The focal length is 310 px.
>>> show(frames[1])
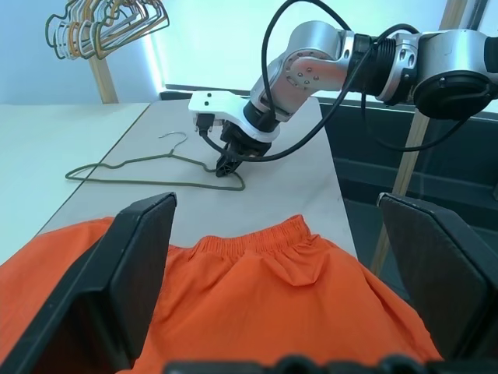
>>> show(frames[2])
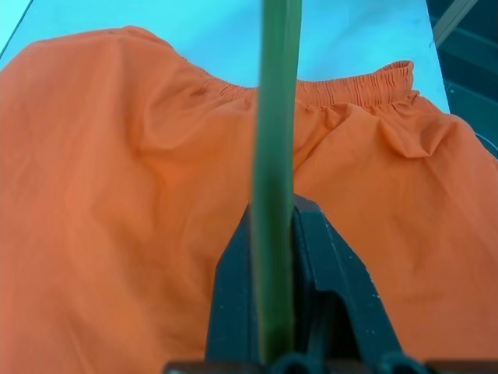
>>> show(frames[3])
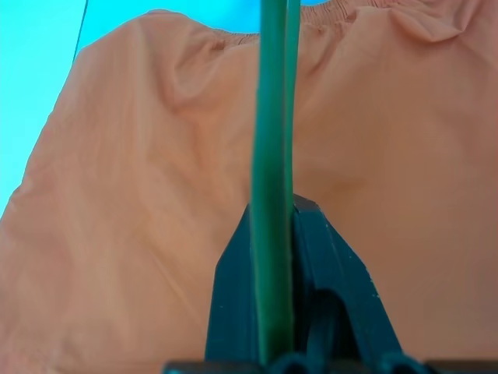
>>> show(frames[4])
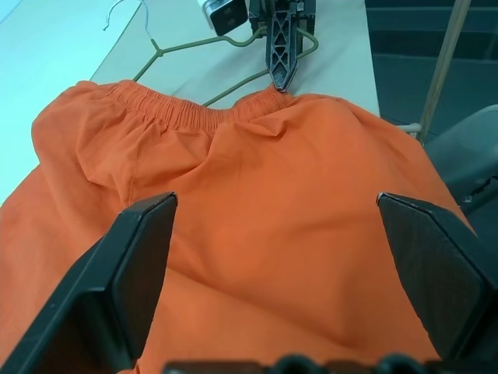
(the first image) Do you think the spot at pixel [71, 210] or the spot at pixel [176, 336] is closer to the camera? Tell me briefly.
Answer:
The spot at pixel [176, 336] is in front.
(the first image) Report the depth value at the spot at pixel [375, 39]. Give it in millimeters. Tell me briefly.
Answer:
About 310 millimeters.
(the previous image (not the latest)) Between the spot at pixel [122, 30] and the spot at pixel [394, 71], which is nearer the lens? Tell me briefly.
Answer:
The spot at pixel [394, 71].
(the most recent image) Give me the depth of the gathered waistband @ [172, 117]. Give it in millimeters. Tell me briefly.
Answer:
I'd estimate 284 millimeters.
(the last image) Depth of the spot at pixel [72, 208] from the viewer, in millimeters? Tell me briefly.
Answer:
259 millimeters from the camera.
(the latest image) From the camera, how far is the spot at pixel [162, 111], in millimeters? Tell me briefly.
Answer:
Maybe 287 millimeters.
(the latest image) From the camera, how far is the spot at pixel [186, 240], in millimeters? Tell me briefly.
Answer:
Approximately 231 millimeters.
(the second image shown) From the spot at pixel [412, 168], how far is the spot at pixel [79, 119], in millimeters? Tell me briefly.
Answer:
That's roughly 219 millimeters.
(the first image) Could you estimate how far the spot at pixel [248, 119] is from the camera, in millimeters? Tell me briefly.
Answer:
It's roughly 394 millimeters from the lens.
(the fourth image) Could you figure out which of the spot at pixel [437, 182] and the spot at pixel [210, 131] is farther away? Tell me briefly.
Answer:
The spot at pixel [210, 131] is deeper.
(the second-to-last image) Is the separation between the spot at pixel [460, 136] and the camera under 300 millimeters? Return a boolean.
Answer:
True
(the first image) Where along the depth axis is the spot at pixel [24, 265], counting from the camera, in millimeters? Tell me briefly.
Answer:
It's roughly 293 millimeters from the lens.
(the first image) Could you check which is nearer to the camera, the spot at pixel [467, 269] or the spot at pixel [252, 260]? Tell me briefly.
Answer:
The spot at pixel [467, 269] sits closer.
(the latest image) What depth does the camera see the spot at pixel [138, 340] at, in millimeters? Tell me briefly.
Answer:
71 millimeters or so.
